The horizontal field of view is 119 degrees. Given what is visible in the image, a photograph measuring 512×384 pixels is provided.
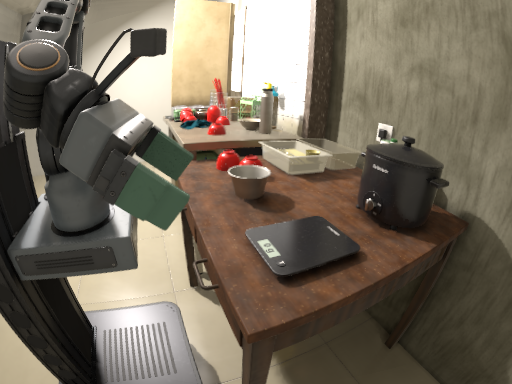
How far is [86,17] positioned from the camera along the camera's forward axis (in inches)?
89.92

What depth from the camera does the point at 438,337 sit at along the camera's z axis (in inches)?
28.92

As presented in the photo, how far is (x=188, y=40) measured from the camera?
200.5cm

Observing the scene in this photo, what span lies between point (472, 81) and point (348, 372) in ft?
4.109

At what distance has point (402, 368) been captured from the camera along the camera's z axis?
2.634ft

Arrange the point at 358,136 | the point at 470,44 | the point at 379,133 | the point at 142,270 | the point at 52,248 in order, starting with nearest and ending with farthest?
the point at 52,248, the point at 470,44, the point at 379,133, the point at 358,136, the point at 142,270

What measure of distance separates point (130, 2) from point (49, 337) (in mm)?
3918

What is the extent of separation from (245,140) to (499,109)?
3.602 feet

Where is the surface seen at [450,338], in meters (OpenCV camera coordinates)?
(0.815, 0.614, 0.677)

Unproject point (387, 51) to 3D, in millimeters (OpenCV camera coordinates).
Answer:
(580, -620, 861)

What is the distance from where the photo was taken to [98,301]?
3.594 feet

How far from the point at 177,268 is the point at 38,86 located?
4.800 ft

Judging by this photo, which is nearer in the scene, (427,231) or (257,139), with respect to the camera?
(427,231)

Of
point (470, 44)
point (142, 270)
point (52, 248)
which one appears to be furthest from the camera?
point (142, 270)

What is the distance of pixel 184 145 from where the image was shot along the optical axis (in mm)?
1083

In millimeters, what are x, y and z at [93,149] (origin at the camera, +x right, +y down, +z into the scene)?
(-129, -34, 165)

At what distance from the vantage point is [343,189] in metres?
0.871

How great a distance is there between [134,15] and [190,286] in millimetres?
3569

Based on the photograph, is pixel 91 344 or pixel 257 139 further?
pixel 257 139

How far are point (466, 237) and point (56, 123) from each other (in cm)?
108.7

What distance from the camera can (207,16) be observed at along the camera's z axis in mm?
1968

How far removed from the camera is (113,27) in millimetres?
2535

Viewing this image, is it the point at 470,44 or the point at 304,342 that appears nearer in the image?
the point at 470,44
